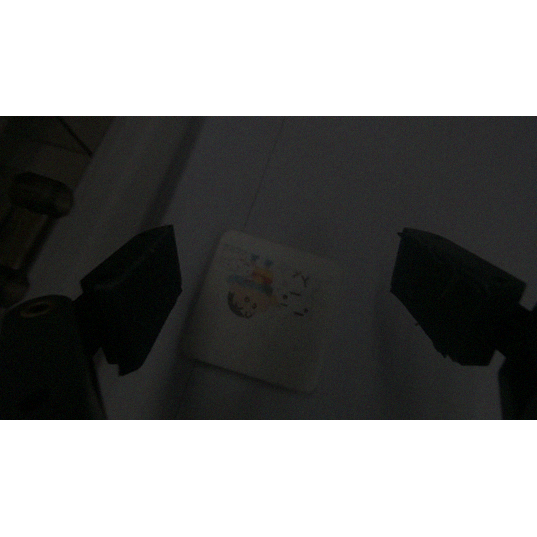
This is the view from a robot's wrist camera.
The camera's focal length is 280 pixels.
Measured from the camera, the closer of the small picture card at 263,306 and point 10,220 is point 10,220.
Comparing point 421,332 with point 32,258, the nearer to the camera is point 32,258.
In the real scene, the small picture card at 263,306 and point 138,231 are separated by 0.068 meters, point to point.
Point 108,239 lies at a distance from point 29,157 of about 0.055 meters.
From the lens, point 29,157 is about 0.075 meters away.
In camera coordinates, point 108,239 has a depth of 0.126 meters.
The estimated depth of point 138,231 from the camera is 0.128 meters.
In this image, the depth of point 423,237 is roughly 0.088 meters.
